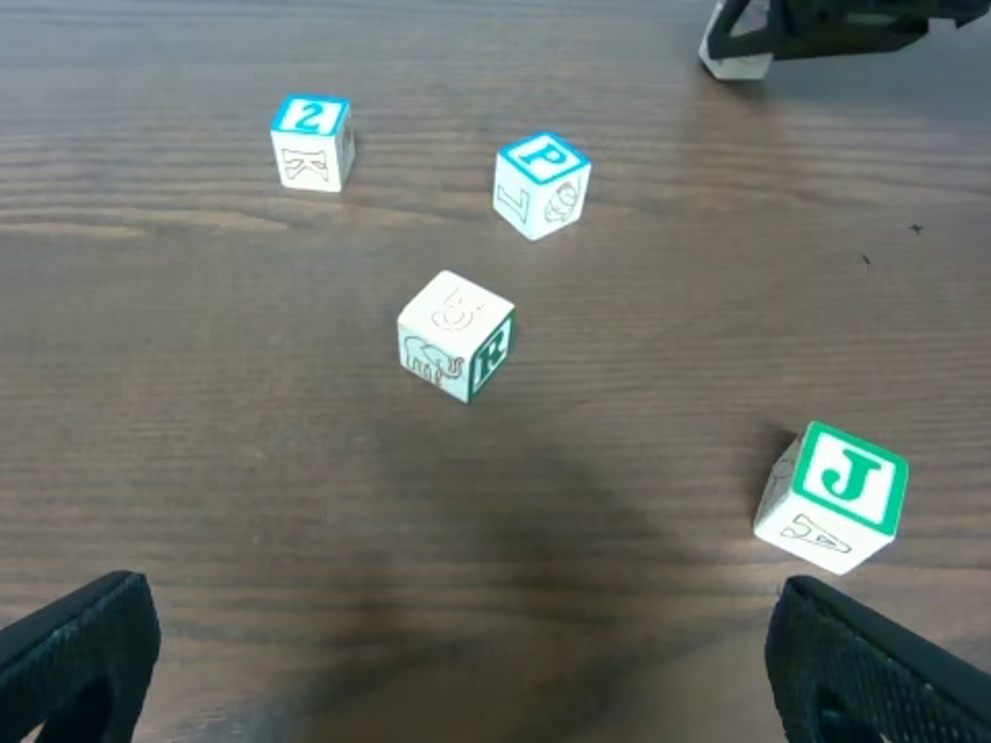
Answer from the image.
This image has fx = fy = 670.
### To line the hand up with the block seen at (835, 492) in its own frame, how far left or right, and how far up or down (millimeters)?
Right 110 mm; down 44 mm

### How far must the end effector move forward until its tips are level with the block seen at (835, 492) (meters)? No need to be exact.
0.09 m

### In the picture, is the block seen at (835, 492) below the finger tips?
No

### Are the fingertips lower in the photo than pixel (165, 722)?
No

